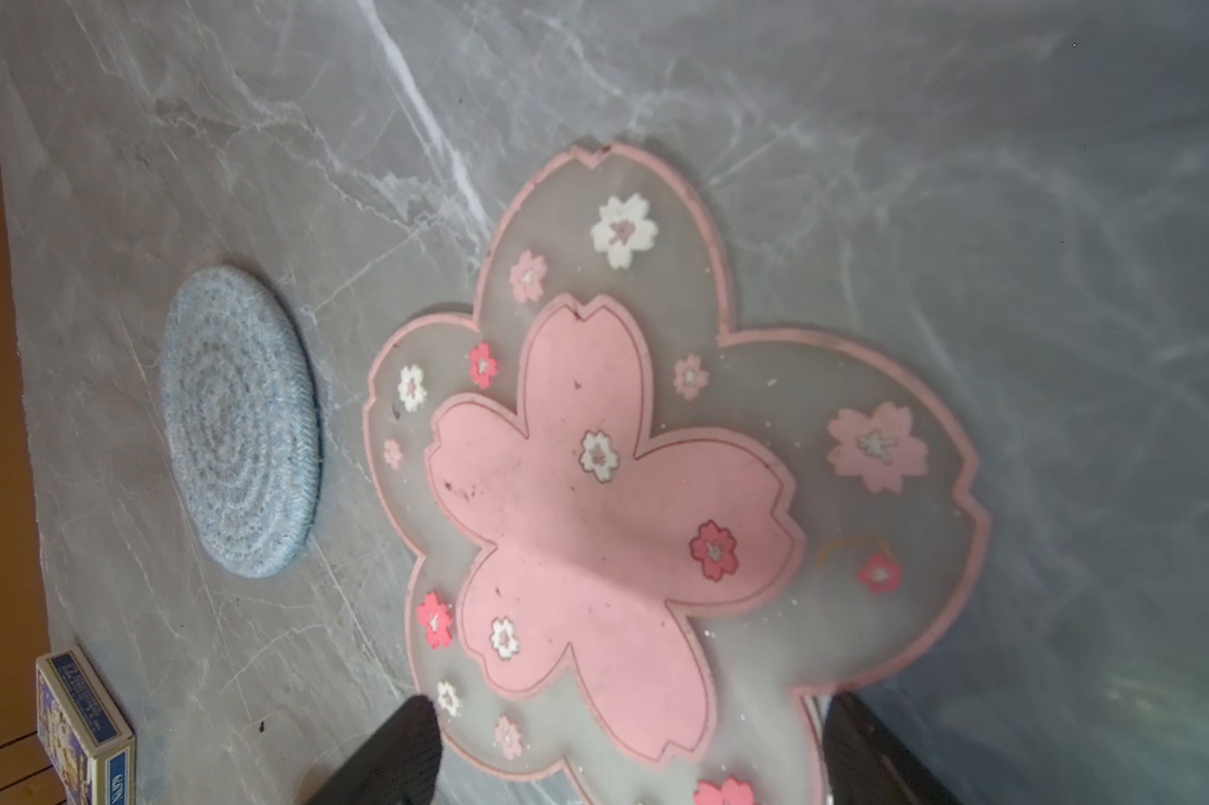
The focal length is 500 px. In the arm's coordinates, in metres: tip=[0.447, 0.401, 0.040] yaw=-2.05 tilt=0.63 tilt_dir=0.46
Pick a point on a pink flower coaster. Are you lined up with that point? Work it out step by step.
Pink flower coaster: pixel (610, 505)
Where the gripper would land if lowered straight down: (671, 665)
Error right in the image ≈ -0.015 m
Error up in the image ≈ 0.033 m
Image right, in the arm's axes = (cos(yaw), sin(yaw)) = (cos(-2.05), sin(-2.05)) = (-0.461, -0.887)
Image up, in the arm's axes = (-sin(yaw), cos(yaw)) = (0.887, -0.461)
Move = error right * image right + error up * image up = -0.015 * (-0.461, -0.887) + 0.033 * (0.887, -0.461) = (0.036, -0.002) m
Goal = tip + move = (0.447, 0.401) + (0.036, -0.002) = (0.483, 0.399) m
Length of the move = sqrt(0.036^2 + (-0.002)^2) = 0.036 m
Lined up (within 0.02 m)? 0.036 >= 0.02, so no
